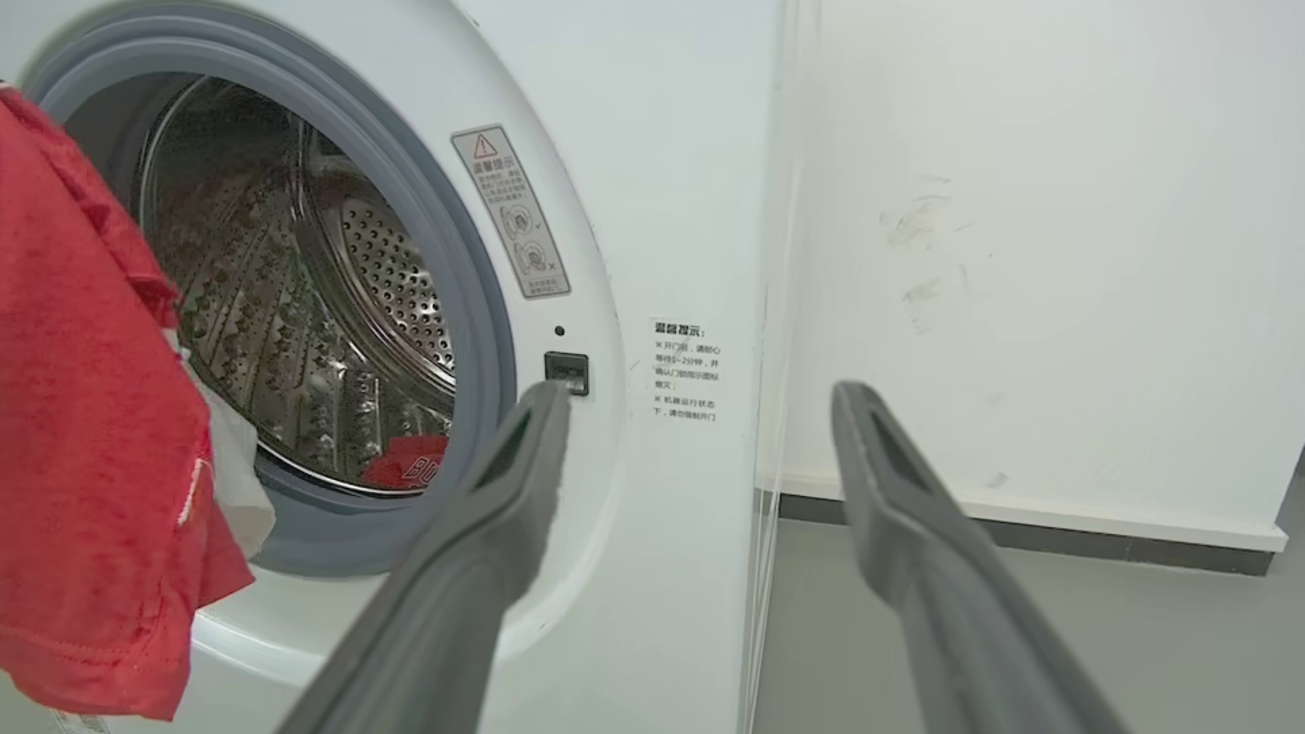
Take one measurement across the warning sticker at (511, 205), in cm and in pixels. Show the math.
Physical size ≈ 8.2 cm
Endpoints: (476, 129), (552, 295)
Size in pixels = √((552 - 476)² + (295 - 129)²) = 183 px
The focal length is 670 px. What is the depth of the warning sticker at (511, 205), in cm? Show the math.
Depth = focal length × physical size / size in pixels = 670 × 8.2 / 183 = 30.0 cm
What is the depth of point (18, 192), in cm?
21.9
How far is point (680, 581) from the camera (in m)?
0.351
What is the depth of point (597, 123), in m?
0.271
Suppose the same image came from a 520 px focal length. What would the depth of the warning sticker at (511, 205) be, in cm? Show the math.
Depth = focal length × physical size / size in pixels = 520 × 8.2 / 183 = 23.3 cm
